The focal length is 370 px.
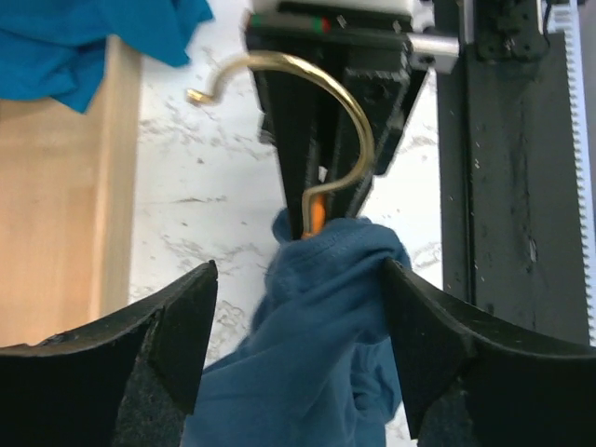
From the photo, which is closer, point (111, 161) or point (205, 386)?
point (205, 386)

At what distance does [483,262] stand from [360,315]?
324 mm

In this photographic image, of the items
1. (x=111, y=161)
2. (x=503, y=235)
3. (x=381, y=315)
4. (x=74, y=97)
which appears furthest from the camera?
(x=74, y=97)

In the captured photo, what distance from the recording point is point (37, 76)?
0.493 meters

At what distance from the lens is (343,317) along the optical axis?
144 mm

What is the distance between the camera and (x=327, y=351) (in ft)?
0.457

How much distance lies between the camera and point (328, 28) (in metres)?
0.129

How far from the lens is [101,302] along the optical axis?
0.417m

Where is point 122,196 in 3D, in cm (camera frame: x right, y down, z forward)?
(-23.0, -3.5, 46.1)

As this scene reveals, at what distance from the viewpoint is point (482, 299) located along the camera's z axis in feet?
1.339

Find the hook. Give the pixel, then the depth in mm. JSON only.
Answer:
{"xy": [349, 103], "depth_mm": 133}

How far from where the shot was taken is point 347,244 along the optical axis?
0.145 metres

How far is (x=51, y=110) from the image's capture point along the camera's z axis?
51.4 cm

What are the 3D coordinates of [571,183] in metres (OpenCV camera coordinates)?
(0.303, -0.046, 0.408)

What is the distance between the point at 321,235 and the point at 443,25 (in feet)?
1.434

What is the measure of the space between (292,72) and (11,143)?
1.869ft

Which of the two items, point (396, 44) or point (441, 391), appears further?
point (396, 44)

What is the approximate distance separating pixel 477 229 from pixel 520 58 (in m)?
0.214
